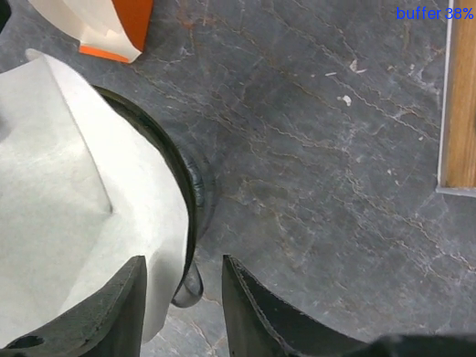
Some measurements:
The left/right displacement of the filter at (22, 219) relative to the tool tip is 2.4 inches left.
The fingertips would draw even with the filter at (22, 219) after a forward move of 0.6 inches.
